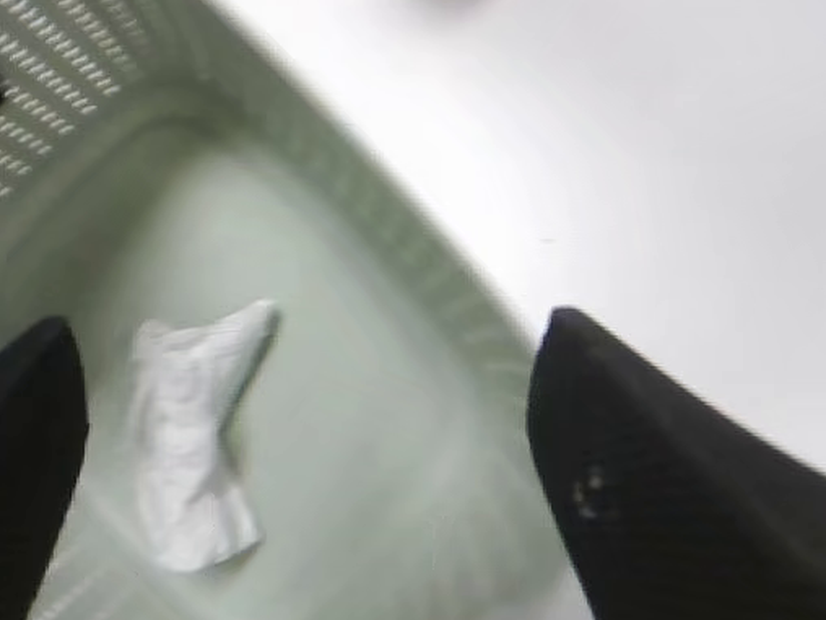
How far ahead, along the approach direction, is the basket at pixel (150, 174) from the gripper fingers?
21.9 cm.
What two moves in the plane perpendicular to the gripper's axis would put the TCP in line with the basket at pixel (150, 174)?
Go 6.6 cm to the left and 5.4 cm down.
